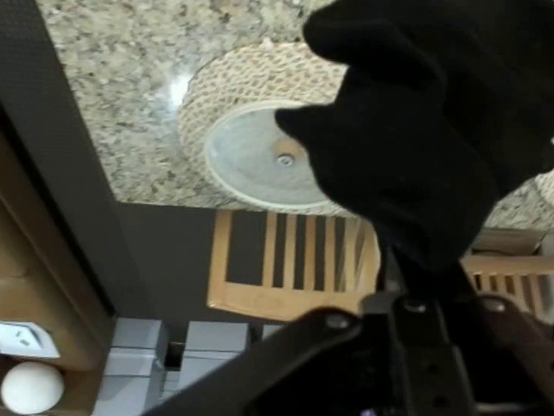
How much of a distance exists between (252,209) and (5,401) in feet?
8.98

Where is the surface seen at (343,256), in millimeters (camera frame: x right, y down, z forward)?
(152, 112, 1266)

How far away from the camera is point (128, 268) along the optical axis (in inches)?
126.85

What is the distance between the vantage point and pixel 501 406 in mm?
96

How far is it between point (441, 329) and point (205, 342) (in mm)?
3668

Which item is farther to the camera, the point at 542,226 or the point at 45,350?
the point at 45,350

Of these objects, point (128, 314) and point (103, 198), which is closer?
point (103, 198)

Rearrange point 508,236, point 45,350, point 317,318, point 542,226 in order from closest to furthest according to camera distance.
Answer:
point 317,318 → point 542,226 → point 508,236 → point 45,350

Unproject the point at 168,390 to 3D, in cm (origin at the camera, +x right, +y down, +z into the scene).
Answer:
(-73.8, 124.9, 383.5)

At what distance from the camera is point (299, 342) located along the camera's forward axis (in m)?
0.11

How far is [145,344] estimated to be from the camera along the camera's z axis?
11.990 ft

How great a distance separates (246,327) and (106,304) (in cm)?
90.0

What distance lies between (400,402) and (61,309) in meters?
3.00

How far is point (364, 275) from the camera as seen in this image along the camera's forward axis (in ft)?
4.04

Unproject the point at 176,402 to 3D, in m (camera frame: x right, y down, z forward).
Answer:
(-0.017, 0.033, 0.096)

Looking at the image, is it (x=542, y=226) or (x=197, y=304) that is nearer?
(x=542, y=226)

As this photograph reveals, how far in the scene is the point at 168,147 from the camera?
908mm

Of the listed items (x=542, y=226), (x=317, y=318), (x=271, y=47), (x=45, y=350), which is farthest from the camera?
(x=45, y=350)

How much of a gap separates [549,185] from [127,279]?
2.79 meters

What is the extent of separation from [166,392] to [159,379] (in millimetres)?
150

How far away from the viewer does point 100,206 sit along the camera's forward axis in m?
2.75

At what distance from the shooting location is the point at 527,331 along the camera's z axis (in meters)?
0.11

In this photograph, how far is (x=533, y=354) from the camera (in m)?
0.10
